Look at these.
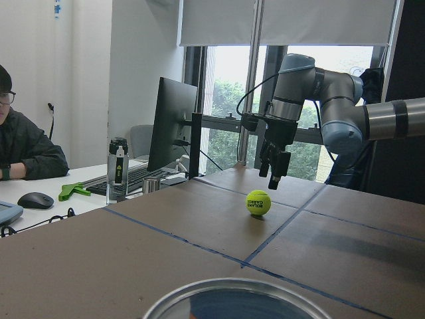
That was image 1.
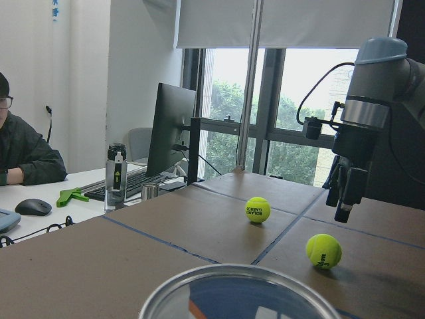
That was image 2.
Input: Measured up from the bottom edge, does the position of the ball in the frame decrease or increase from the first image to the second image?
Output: decrease
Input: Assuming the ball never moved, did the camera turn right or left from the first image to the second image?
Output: left
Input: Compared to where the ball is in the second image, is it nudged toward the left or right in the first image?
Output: left
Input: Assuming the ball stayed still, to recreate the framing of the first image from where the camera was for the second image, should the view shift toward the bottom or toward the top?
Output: toward the bottom
